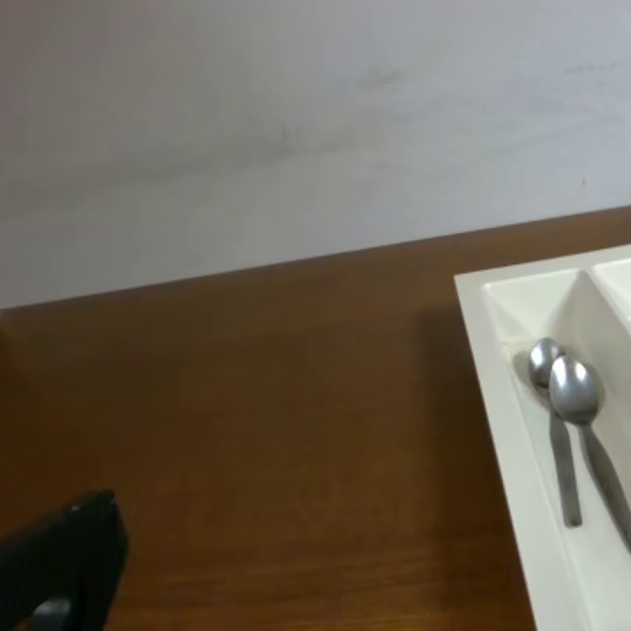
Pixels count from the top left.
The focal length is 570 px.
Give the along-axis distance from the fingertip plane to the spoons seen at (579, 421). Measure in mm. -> Approximately 204 mm
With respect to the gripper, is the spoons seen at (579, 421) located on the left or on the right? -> Right
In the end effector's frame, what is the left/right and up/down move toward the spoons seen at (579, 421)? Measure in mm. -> 107 mm right and 131 mm down
